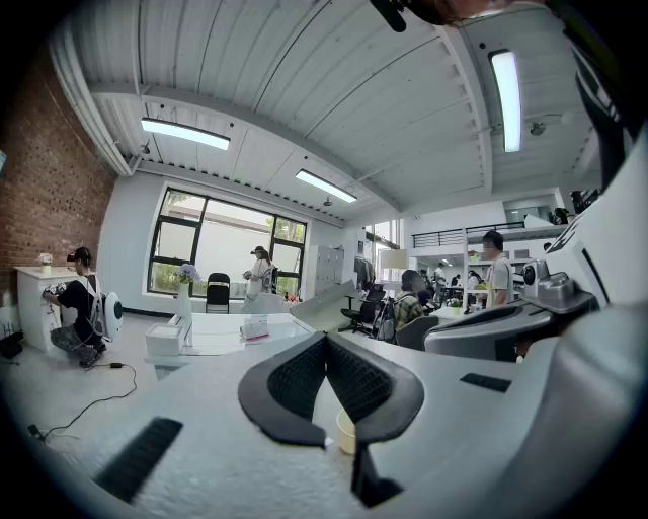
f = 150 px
closest to cam between point (306,200) and point (300,220)?
=> point (306,200)
closest to cam between point (378,130) and point (306,274)?
=> point (378,130)
closest to cam between point (188,252) and point (326,277)?
=> point (188,252)
What depth would a depth sensor at the camera report for point (234,215) in meters? Just the number.
=> 3.18
